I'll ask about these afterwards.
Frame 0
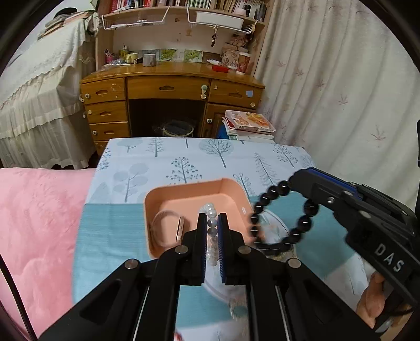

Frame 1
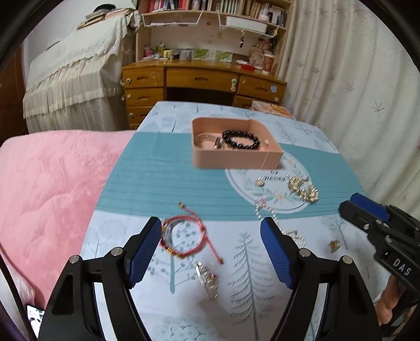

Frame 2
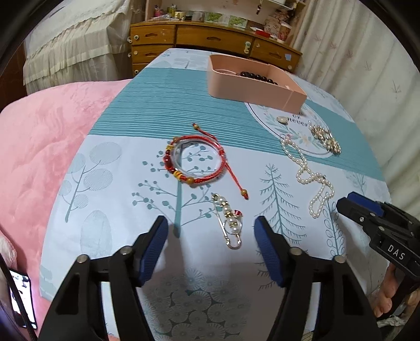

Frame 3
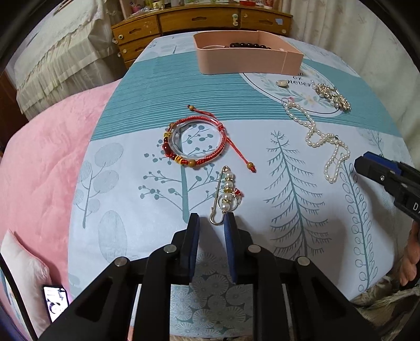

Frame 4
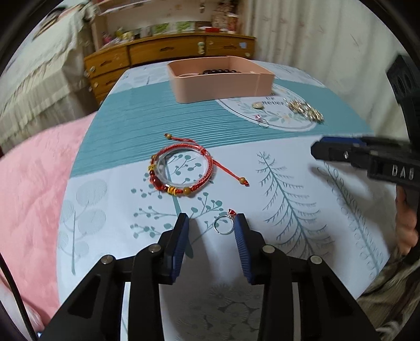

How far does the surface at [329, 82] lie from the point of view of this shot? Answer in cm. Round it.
40 centimeters
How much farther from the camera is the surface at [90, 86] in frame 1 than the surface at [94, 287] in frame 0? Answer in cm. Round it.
65 centimeters
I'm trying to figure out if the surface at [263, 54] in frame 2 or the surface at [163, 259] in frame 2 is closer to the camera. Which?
the surface at [163, 259] in frame 2
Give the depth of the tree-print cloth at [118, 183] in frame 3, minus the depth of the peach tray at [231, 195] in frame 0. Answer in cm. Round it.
-17 centimeters
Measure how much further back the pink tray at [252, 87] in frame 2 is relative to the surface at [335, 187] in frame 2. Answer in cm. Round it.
4 centimeters
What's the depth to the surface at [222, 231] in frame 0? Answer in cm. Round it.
10 centimeters
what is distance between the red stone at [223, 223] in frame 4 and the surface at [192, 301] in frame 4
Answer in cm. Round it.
7 centimeters
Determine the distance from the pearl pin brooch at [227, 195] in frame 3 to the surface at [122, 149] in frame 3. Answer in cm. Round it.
13 centimeters
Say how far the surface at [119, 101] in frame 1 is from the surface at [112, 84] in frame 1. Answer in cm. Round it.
17 centimeters
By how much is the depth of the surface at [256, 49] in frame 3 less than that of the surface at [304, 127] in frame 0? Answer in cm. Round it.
47 centimeters
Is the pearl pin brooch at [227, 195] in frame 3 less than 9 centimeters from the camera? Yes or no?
no
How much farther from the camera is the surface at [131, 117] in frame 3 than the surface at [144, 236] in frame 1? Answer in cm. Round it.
10 centimeters
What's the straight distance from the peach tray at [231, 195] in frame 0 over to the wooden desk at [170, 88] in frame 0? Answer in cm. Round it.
79 centimeters
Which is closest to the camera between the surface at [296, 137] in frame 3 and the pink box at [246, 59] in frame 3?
the surface at [296, 137] in frame 3
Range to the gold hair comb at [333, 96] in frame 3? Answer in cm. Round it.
18 centimeters
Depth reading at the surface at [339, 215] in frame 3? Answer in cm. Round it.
12 centimeters
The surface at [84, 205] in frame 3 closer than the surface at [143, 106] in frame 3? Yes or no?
yes
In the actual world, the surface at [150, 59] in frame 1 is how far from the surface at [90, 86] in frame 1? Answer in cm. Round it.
55 centimeters
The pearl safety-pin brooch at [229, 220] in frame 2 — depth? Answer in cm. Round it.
14 centimeters
